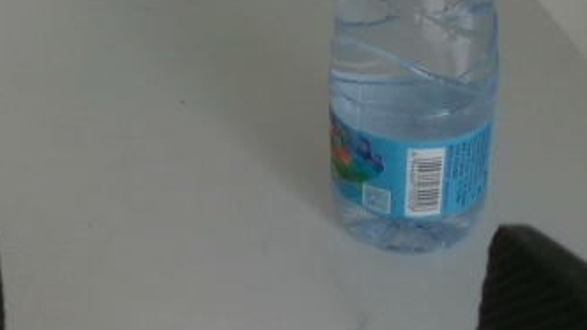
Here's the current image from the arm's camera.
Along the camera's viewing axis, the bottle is 29.6 cm out.
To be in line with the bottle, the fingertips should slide 7.2 cm right.
